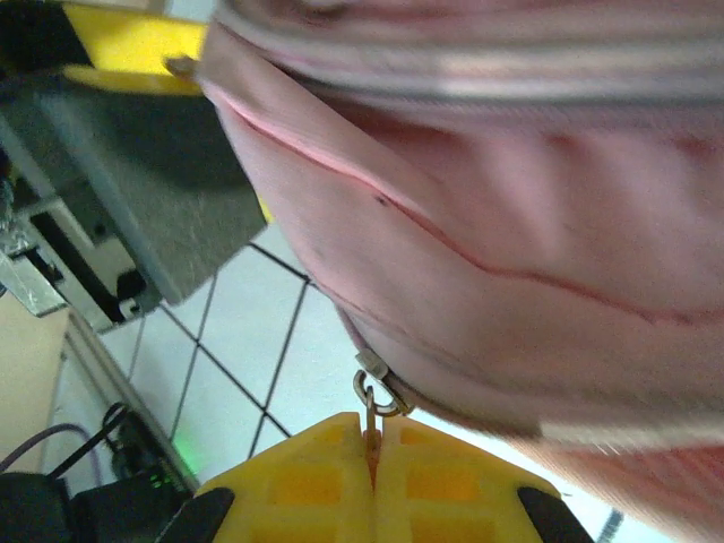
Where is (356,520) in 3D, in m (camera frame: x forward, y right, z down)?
(0.056, -0.001, 0.031)

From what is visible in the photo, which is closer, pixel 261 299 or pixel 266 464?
pixel 266 464

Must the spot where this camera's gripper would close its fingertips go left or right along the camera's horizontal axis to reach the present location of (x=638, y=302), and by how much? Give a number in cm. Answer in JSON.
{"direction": "right", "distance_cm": 7.8}

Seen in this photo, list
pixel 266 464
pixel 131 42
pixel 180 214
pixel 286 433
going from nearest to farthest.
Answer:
pixel 266 464, pixel 180 214, pixel 131 42, pixel 286 433

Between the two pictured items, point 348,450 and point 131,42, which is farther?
point 131,42

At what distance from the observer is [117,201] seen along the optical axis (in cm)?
10.0

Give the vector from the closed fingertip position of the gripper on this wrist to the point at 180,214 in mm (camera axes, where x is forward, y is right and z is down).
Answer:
(16, -46, -50)

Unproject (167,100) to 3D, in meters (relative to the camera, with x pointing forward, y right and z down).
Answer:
(0.095, -0.042, -0.038)

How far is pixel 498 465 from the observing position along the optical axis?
0.069 meters

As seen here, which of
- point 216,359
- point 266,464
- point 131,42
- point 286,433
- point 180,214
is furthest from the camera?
point 216,359

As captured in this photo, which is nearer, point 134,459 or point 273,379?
point 273,379

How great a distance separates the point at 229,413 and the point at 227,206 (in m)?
0.262

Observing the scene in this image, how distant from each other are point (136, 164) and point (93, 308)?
42mm

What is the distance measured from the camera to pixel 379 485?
2.53 inches

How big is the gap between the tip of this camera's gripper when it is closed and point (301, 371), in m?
0.201

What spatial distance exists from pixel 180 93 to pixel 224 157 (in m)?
0.017

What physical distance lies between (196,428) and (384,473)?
0.345 metres

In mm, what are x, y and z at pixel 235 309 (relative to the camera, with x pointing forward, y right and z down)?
(338, -95, 25)

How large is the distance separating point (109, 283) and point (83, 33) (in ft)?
0.383

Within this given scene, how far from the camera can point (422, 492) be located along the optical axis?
0.071m

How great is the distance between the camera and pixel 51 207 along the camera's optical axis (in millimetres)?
98

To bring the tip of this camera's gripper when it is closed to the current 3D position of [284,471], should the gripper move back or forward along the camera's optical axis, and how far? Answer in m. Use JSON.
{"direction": "back", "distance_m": 0.023}

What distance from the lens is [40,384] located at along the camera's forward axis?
58.8cm

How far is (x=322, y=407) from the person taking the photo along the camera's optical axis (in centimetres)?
27.4

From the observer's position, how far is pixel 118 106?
0.090 meters

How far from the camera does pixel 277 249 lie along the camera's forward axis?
30.9cm
